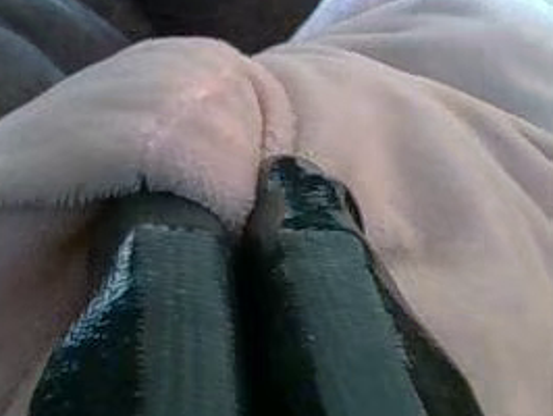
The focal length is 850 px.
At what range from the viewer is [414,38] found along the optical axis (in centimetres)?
21.1

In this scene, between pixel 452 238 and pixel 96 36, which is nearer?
pixel 452 238

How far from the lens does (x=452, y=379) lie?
0.220 feet

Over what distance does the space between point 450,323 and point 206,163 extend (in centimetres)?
4.4

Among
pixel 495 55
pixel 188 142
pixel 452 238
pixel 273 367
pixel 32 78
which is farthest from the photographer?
pixel 32 78

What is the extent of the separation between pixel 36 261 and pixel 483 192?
77 mm

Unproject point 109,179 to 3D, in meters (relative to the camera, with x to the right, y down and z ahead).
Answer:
(-0.018, -0.003, 0.091)

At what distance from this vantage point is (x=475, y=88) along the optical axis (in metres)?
0.199

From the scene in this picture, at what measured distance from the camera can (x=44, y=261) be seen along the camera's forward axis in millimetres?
100

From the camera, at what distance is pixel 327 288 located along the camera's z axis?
7.1 centimetres

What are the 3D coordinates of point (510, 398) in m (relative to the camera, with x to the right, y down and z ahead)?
(0.030, 0.024, 0.114)

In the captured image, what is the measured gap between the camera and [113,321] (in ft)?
0.212

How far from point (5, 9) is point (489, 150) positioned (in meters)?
0.322

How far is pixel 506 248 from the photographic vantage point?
13.6 centimetres

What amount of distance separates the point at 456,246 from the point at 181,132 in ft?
0.177

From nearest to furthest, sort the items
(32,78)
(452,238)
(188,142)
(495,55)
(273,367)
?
(273,367)
(188,142)
(452,238)
(495,55)
(32,78)

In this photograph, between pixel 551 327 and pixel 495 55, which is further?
pixel 495 55

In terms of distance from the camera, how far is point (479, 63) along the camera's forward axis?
0.207 metres

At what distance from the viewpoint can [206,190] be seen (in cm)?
8.8

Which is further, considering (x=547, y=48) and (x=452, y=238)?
(x=547, y=48)

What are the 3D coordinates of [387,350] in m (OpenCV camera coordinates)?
(0.008, 0.011, 0.066)

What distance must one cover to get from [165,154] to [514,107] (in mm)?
129

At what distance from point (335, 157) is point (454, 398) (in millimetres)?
60
